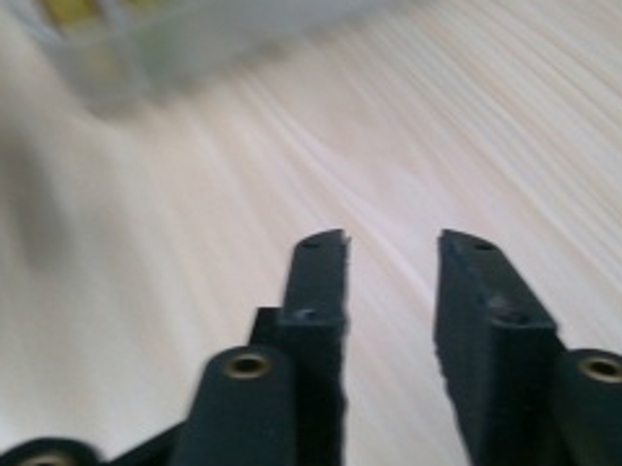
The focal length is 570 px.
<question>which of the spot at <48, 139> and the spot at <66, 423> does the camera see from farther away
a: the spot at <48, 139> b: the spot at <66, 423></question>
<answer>a</answer>
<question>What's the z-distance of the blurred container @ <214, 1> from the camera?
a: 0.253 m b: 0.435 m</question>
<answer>a</answer>
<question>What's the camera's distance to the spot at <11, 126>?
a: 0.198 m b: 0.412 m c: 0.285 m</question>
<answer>c</answer>
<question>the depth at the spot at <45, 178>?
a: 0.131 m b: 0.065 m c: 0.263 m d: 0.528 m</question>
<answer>c</answer>
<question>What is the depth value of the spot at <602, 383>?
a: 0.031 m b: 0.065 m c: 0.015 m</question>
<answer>b</answer>
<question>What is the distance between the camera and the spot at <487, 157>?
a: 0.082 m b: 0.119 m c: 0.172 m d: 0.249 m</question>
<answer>d</answer>
